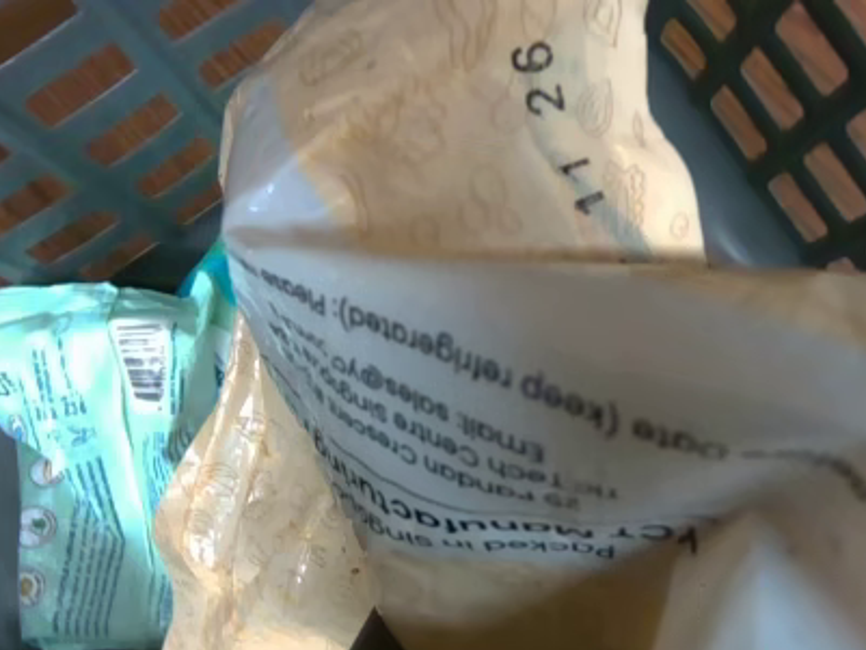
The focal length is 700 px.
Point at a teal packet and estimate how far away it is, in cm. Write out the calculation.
Pixel: (85, 359)
Opposite edges: (75, 285), (145, 646)
Span in the image = √((145 - 75)² + (646 - 285)²) = 368 px
Real span ≈ 11.5 cm
Distance from the camera = focal length · real span / span in the image = 700 · 11.5 / 368 = 21.9 cm
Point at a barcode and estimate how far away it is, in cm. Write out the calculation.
Pixel: (143, 337)
Opposite edges: (141, 322), (141, 400)
Span in the image = 400 - 322 = 78 px
Real span ≈ 2.3 cm
Distance from the camera = focal length · real span / span in the image = 700 · 2.3 / 78 = 20.6 cm
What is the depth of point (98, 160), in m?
0.187
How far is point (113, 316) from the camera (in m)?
0.207
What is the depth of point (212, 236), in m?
0.246
